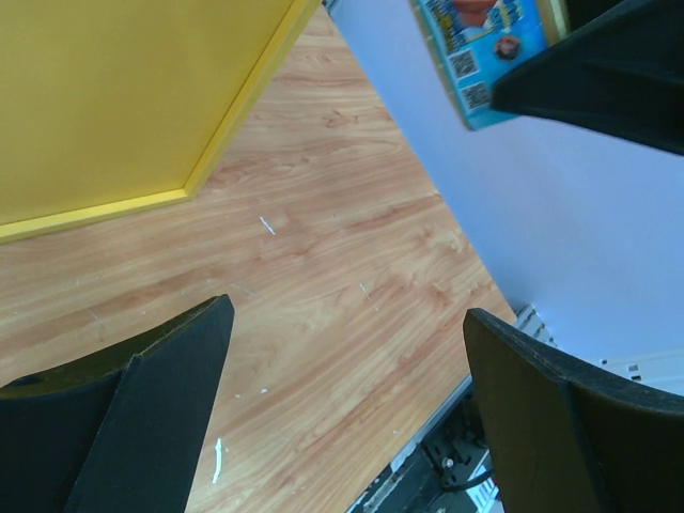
Camera distance of the point at (32, 252)?
roughly 32.9 cm
Please estimate how far the point at (596, 68) lies from the point at (589, 429).
roughly 14.0 cm
Estimate the distance that separates the point at (642, 381) and the point at (2, 165).
roughly 52.3 cm
Depth reading at the point at (2, 165)?
roughly 25.7 cm
Which of the two, the point at (466, 475) or the point at (596, 68), is further from the camera?
the point at (466, 475)
How far does the point at (642, 381) lie from the point of view of this shot?
roughly 37.3 cm
Please tell me the depth of the point at (24, 262) as seen from the camera.
roughly 32.3 cm
How far does the camera sit from the point at (589, 429)?
roughly 7.1 cm
